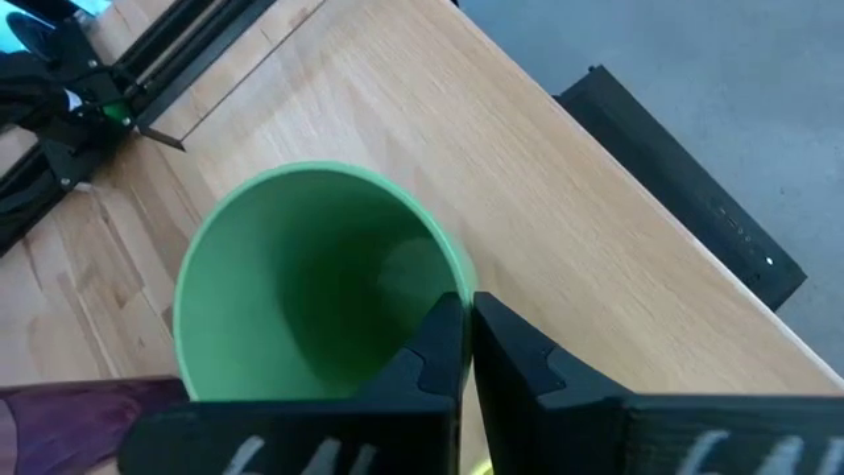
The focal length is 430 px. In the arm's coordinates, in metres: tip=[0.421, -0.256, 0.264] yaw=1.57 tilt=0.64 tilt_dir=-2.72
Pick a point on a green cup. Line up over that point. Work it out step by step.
Green cup: pixel (323, 263)
Going straight down, the gripper lands at: (518, 322)
Gap right in the picture ≈ -0.058 m
Gap up in the picture ≈ 0.019 m
Picture right, in the arm's axes = (cos(yaw), sin(yaw)) = (cos(1.57), sin(1.57)) = (0.001, 1.000)
Picture up, in the arm's axes = (-sin(yaw), cos(yaw)) = (-1.000, 0.001)
Move = gap right * picture right + gap up * picture up = -0.058 * (0.001, 1.000) + 0.019 * (-1.000, 0.001) = (-0.019, -0.058) m
New position = tip + move = (0.421, -0.256) + (-0.019, -0.058) = (0.402, -0.314) m
Distance to move = sqrt((-0.019)^2 + (-0.058)^2) = 0.061 m
Lined up to begin with (within 0.02 m)? 0.061 >= 0.02, so no
